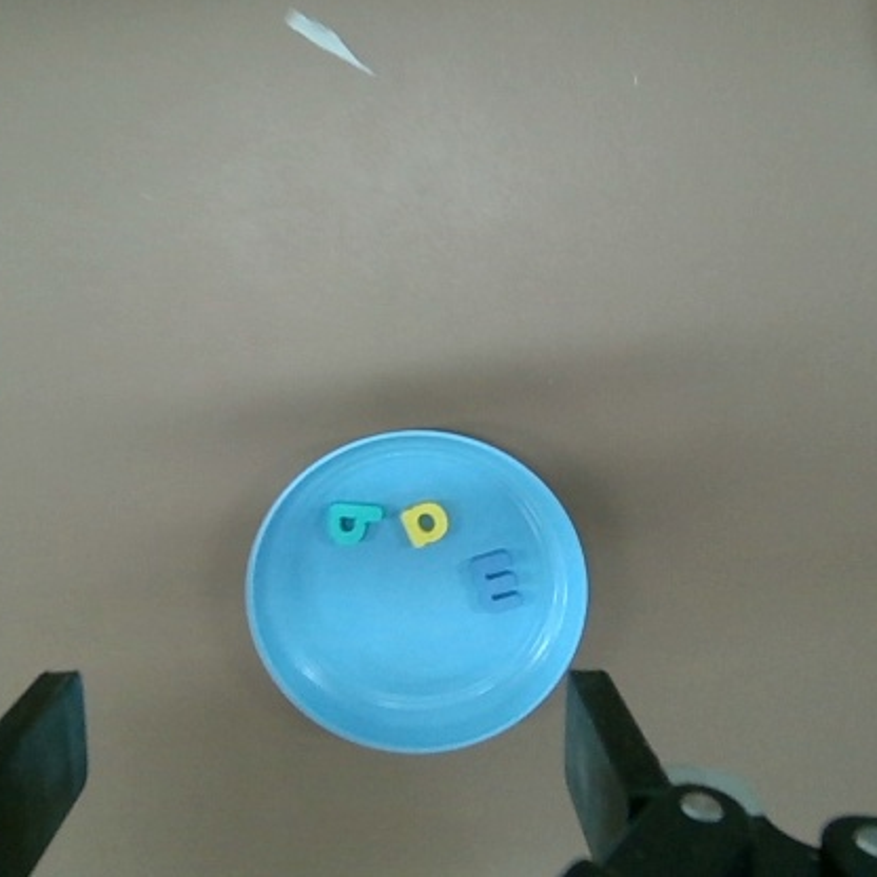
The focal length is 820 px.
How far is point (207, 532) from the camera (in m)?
0.498
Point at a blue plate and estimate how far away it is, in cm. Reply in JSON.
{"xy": [418, 582], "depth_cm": 49.4}
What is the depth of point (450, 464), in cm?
47.9
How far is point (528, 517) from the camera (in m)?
0.483
